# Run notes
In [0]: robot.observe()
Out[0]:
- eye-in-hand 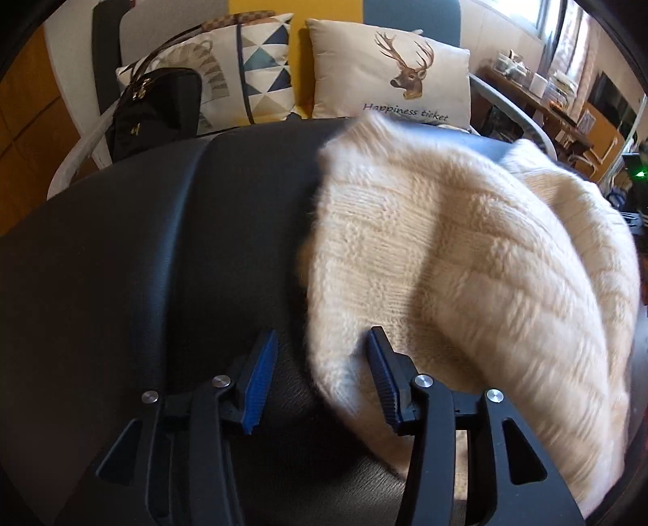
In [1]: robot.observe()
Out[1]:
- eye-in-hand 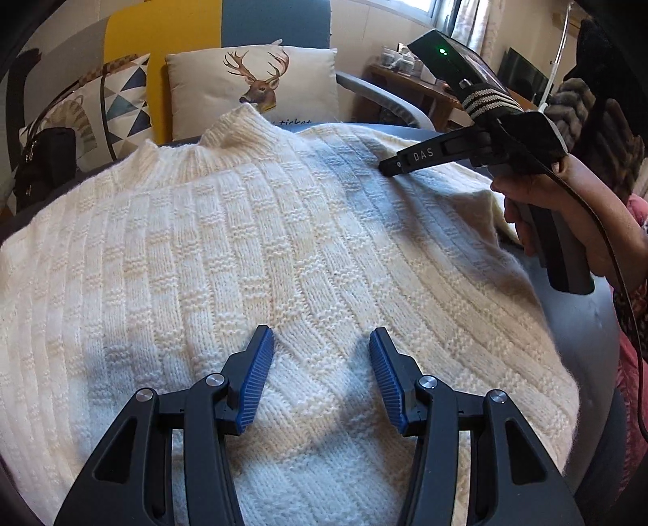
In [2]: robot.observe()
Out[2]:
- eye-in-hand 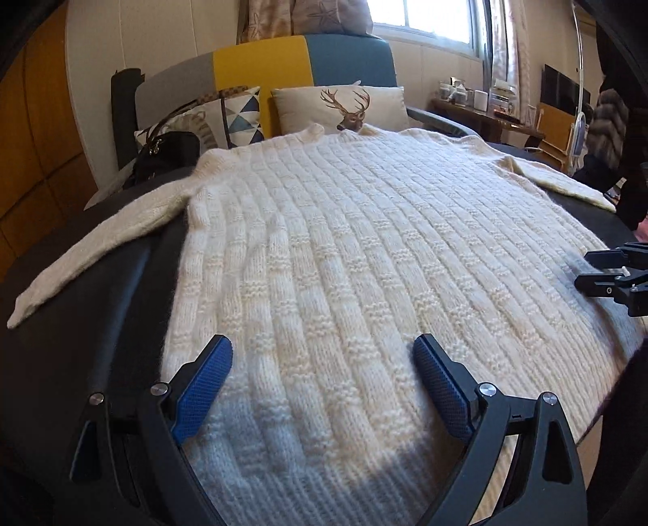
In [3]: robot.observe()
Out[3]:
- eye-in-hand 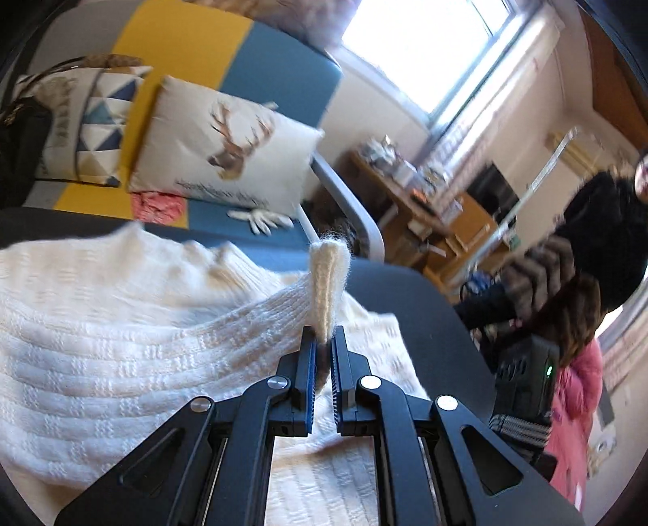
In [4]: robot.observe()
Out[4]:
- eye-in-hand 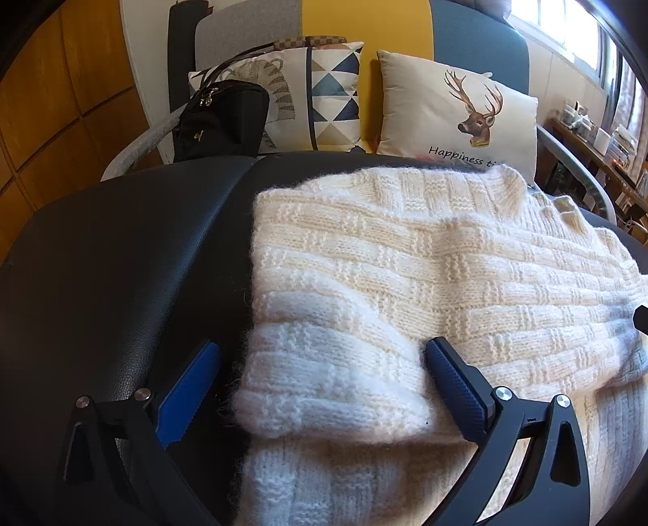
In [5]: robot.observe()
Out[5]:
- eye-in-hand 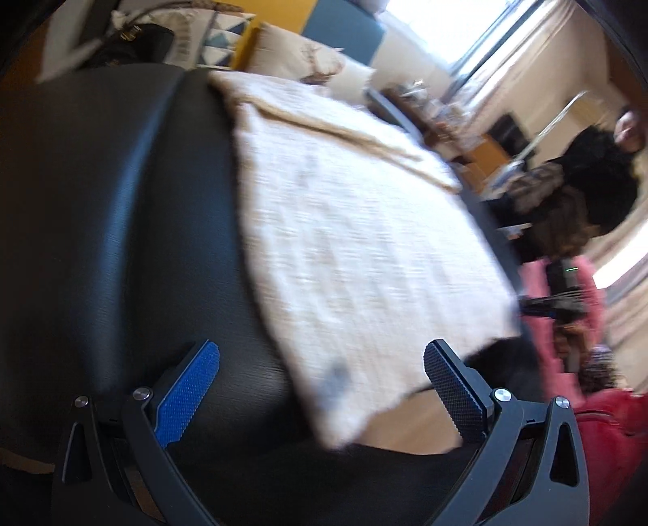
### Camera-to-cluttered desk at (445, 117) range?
116.9 centimeters

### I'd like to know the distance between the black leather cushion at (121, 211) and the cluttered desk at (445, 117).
164.4 centimeters

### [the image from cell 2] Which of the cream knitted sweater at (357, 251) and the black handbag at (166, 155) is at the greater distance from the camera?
The black handbag

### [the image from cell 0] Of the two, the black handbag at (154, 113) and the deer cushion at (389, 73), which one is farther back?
The deer cushion

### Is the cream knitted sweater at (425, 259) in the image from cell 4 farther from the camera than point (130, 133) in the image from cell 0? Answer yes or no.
No

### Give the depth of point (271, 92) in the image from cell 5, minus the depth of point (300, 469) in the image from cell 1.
18.5 centimeters

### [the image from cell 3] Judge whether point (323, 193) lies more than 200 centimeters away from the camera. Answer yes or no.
No

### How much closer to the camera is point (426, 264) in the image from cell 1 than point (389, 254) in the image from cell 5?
5.0 centimeters

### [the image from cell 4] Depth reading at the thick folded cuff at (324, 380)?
8.0 centimeters

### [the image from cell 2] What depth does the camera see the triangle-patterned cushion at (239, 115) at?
67.7 centimeters

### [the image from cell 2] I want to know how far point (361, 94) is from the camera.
73.0 centimeters

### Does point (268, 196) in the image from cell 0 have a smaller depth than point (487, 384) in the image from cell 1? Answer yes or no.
No

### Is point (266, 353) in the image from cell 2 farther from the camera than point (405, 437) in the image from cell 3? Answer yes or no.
Yes

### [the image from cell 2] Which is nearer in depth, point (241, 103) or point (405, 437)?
Point (405, 437)

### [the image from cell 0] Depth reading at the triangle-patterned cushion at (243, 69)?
42.3 centimeters

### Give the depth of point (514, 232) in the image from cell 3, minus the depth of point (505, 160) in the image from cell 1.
180.0 centimeters

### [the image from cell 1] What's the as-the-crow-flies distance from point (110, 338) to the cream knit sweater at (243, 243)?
9.9 centimeters

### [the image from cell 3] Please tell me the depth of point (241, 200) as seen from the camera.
64.0 centimeters

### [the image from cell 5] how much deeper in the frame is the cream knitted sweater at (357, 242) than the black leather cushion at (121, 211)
8.0 centimeters

